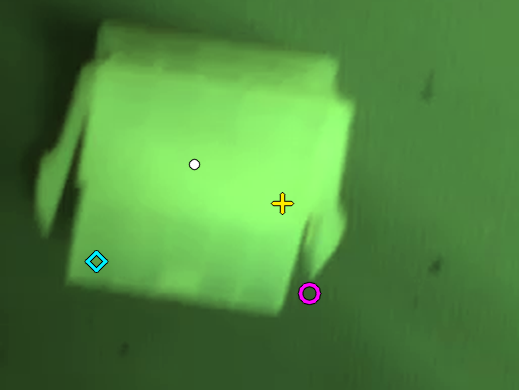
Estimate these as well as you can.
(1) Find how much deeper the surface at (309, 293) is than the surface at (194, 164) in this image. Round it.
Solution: by 2 cm
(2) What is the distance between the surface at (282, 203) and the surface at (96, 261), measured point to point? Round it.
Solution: Straight line: 2 cm.
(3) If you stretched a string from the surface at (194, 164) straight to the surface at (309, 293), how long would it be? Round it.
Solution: Just about 3 cm.
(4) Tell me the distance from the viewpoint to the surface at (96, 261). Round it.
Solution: The camera is 12 cm from the surface at (96, 261).
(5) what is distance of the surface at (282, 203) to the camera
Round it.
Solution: 12 cm, roughly.
